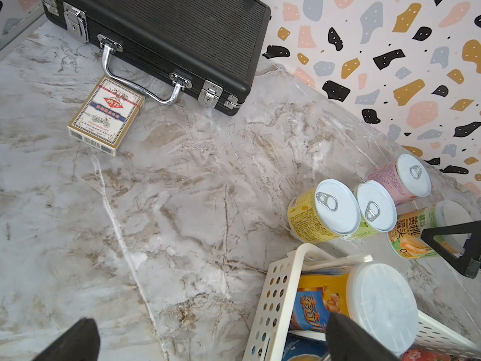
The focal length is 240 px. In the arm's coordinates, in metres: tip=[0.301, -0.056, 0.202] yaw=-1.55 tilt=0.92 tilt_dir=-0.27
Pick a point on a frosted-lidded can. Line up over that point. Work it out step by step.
Frosted-lidded can: pixel (410, 233)
Spot straight below the gripper: (151, 311)
Error right in the picture ≈ 0.396 m
Error up in the picture ≈ 0.103 m
Picture right, in the arm's axes = (cos(yaw), sin(yaw)) = (cos(-1.55), sin(-1.55)) = (0.021, -1.000)
Picture up, in the arm's axes = (-sin(yaw), cos(yaw)) = (1.000, 0.021)
Move = error right · picture right + error up · picture up = 0.396 · (0.021, -1.000) + 0.103 · (1.000, 0.021) = (0.111, -0.394) m
Goal = tip + move = (0.301, -0.056) + (0.111, -0.394) = (0.412, -0.450) m
Distance to move = √(0.111² + (-0.394)²) = 0.409 m
Lined up already (within 0.02 m)? 0.409 ≥ 0.02, so no
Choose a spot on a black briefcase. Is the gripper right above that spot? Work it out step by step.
Black briefcase: pixel (164, 27)
Spot straight below the gripper: (151, 311)
Error right in the picture ≈ -0.023 m (as if seen from straight overhead; perspective puts the point's pixel right of the landing spot)
Error up in the picture ≈ 0.331 m
Picture right, in the arm's axes = (cos(yaw), sin(yaw)) = (cos(-1.55), sin(-1.55)) = (0.021, -1.000)
Picture up, in the arm's axes = (-sin(yaw), cos(yaw)) = (1.000, 0.021)
Move = error right · picture right + error up · picture up = -0.023 · (0.021, -1.000) + 0.331 · (1.000, 0.021) = (0.331, 0.030) m
Goal = tip + move = (0.301, -0.056) + (0.331, 0.030) = (0.632, -0.026) m
Distance to move = √(0.331² + 0.030²) = 0.332 m
Lined up (within 0.02 m)? 0.332 ≥ 0.02, so no
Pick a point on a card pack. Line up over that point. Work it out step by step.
Card pack: pixel (105, 116)
Spot straight below the gripper: (151, 311)
Error right in the picture ≈ -0.080 m
Error up in the picture ≈ 0.210 m
Picture right, in the arm's axes = (cos(yaw), sin(yaw)) = (cos(-1.55), sin(-1.55)) = (0.021, -1.000)
Picture up, in the arm's axes = (-sin(yaw), cos(yaw)) = (1.000, 0.021)
Move = error right · picture right + error up · picture up = -0.080 · (0.021, -1.000) + 0.210 · (1.000, 0.021) = (0.208, 0.084) m
Goal = tip + move = (0.301, -0.056) + (0.208, 0.084) = (0.509, 0.028) m
Distance to move = √(0.208² + 0.084²) = 0.224 m
Lined up already (within 0.02 m)? 0.224 ≥ 0.02, so no
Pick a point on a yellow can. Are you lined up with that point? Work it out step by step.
Yellow can: pixel (324, 209)
Spot straight below the gripper: (151, 311)
Error right in the picture ≈ 0.202 m
Error up in the picture ≈ 0.113 m
Picture right, in the arm's axes = (cos(yaw), sin(yaw)) = (cos(-1.55), sin(-1.55)) = (0.021, -1.000)
Picture up, in the arm's axes = (-sin(yaw), cos(yaw)) = (1.000, 0.021)
Move = error right · picture right + error up · picture up = 0.202 · (0.021, -1.000) + 0.113 · (1.000, 0.021) = (0.117, -0.200) m
Goal = tip + move = (0.301, -0.056) + (0.117, -0.200) = (0.418, -0.256) m
Distance to move = √(0.117² + (-0.200)²) = 0.232 m
Lined up (within 0.02 m)? 0.232 ≥ 0.02, so no
